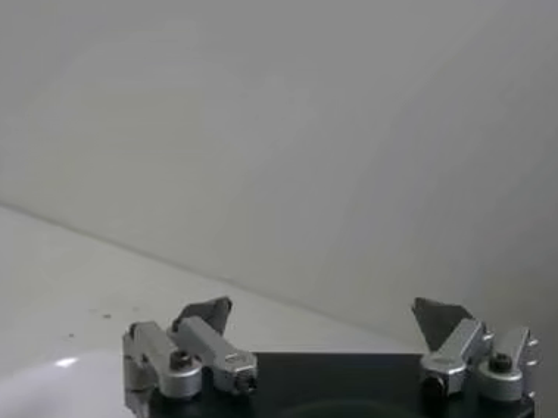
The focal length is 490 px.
How far is pixel (x=504, y=193) beyond pixel (x=16, y=401) as seen from the camera? A rough figure will do.
0.23 meters
How far is pixel (x=302, y=208) from where the picture was taken? A rough figure will do.
0.57 meters
Could you work out the distance between pixel (x=172, y=193) and pixel (x=302, y=208)? A rough figure will do.
0.15 meters
How far back from the lens is pixel (x=302, y=333)? A rough figure will do.
0.54 meters
